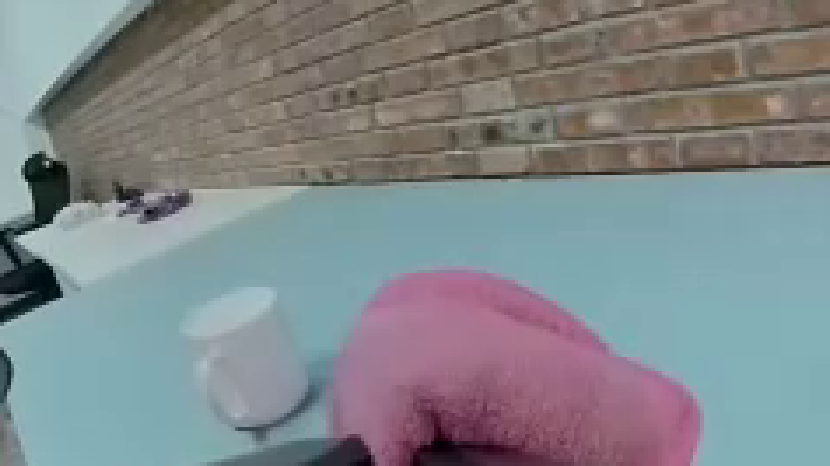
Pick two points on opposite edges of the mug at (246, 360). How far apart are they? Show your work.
True size ≈ 8.1 cm
Opposite edges: (196, 379), (295, 343)
Size in pixels = √((295 - 196)² + (379 - 343)²) = 105 px
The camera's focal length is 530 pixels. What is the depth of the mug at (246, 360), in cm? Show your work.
Depth = focal length · true size / size in pixels = 530 · 8.1 / 105 = 40.9 cm
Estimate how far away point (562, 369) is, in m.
0.10
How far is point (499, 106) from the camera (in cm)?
88.9
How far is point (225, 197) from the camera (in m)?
1.53
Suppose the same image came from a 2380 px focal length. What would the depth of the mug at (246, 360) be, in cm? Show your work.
Depth = focal length · true size / size in pixels = 2380 · 8.1 / 105 = 183.6 cm
